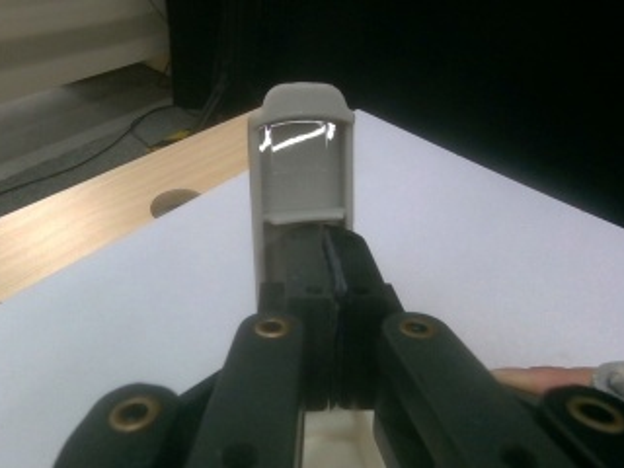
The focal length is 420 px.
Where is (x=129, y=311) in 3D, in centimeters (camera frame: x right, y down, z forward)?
(-11.4, 4.8, 25.6)

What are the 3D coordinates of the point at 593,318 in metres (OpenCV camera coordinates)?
(0.196, 0.060, 0.311)

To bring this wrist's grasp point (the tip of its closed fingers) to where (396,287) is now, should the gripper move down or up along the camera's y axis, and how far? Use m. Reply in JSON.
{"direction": "down", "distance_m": 0.030}

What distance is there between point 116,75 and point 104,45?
59.5 cm

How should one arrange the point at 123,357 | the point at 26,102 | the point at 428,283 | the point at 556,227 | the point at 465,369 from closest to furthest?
the point at 465,369 < the point at 123,357 < the point at 428,283 < the point at 556,227 < the point at 26,102

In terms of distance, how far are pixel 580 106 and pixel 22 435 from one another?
2.778 ft

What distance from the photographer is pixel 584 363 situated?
11.07 inches

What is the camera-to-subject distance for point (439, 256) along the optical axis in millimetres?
336

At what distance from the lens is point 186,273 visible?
284 millimetres

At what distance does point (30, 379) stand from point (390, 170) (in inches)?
13.12

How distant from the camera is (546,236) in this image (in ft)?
1.224

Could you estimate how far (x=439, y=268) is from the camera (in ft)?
1.071

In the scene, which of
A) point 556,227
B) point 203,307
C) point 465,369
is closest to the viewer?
point 465,369

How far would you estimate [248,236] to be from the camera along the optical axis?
32.0 centimetres

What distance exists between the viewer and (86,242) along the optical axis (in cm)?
31.8

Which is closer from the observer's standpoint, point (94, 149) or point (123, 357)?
point (123, 357)

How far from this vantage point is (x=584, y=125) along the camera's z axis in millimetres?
736

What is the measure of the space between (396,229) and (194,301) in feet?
0.570

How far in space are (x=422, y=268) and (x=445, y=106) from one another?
2.120 feet

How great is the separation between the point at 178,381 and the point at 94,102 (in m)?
1.852

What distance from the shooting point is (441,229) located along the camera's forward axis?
14.19 inches

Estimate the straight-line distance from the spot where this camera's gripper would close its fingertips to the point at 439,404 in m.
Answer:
0.061

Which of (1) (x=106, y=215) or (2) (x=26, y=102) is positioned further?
(2) (x=26, y=102)

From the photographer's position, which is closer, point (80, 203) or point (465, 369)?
point (465, 369)

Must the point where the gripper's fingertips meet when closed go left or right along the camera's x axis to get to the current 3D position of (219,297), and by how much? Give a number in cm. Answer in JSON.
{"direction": "left", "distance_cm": 6.2}

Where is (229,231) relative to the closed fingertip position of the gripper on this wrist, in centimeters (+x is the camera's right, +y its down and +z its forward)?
(-6.5, -1.0, 20.7)

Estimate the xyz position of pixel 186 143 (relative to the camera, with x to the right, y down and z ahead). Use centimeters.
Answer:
(-13.3, -9.5, 43.7)
